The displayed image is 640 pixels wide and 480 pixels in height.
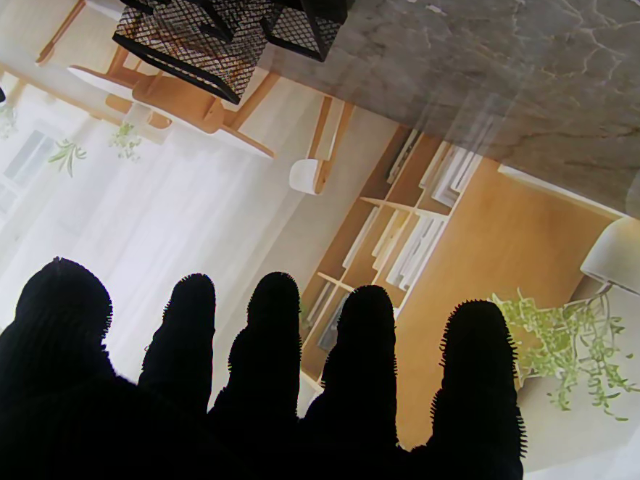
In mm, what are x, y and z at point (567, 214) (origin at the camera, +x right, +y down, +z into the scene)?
(282, -29, 509)

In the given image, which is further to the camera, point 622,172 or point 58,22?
point 58,22

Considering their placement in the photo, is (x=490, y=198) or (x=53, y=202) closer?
(x=490, y=198)

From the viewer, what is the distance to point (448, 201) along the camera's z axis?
20.38 inches

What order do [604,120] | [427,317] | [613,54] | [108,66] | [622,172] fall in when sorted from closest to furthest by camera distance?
[613,54] → [604,120] → [622,172] → [427,317] → [108,66]

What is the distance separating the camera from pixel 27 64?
0.643 meters

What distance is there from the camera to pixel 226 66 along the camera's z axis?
11.30 inches

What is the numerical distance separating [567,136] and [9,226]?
0.719m

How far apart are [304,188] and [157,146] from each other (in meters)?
0.227

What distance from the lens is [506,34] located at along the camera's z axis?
263 millimetres

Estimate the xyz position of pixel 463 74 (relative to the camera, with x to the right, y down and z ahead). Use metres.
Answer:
(0.111, -0.131, 0.337)

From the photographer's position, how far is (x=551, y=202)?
513 millimetres

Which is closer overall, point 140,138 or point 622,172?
point 622,172

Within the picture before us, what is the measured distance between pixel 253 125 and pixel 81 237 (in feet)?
0.988

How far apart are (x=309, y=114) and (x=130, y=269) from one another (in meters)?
0.330

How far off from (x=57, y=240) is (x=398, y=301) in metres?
0.492

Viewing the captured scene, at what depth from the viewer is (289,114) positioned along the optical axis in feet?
1.824

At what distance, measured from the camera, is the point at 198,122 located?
1.826 ft

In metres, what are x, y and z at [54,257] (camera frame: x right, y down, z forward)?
(-0.388, 0.026, 0.527)

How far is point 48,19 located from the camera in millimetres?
648

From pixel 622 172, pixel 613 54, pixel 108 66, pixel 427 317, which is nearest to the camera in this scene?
pixel 613 54

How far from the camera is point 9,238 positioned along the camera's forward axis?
55.1cm

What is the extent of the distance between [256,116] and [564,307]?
450 mm
